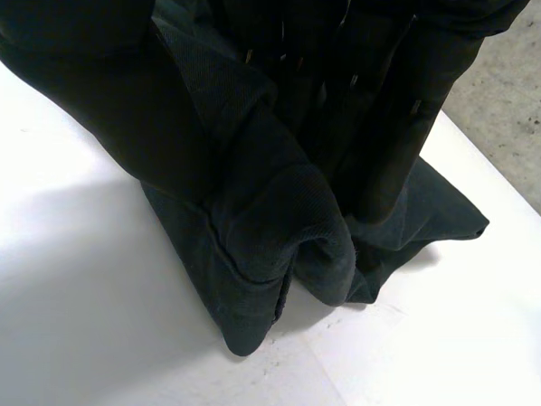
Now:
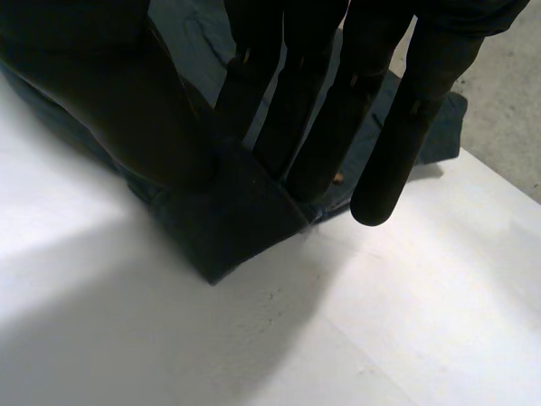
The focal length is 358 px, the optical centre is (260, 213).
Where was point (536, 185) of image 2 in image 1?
out of view
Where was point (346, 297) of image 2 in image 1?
[354, 356]
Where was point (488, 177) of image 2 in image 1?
[540, 233]
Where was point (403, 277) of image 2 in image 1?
[422, 340]
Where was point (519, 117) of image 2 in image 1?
out of view
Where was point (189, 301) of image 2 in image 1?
[181, 336]
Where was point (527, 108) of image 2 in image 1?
out of view
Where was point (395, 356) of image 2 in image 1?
out of view
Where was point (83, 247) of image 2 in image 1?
[82, 255]
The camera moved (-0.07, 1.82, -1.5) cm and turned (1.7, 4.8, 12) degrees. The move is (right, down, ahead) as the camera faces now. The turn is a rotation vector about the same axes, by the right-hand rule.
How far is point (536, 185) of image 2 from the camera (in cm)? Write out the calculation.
In image 1: out of view, so can't triangulate
Estimated depth ≈ 54.4 cm
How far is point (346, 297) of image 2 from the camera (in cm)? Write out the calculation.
In image 1: (354, 356)
Lens distortion: small
Without the rotation = (354, 356) rotated by (-1.7, -4.8, -12) degrees = (352, 346)
Disparity in y = 346 − 297 = 49 px
Pixels from centre = 346 − 213 = 133 px
Depth = (focal length × move down − pixels from centre × move ahead) ÷ disparity = (358 × 1.82 − 133 × (-1.5)) ÷ 49 = (651.56 − (-199.5)) ÷ 49 = 851.06 ÷ 49 = 17.4 cm
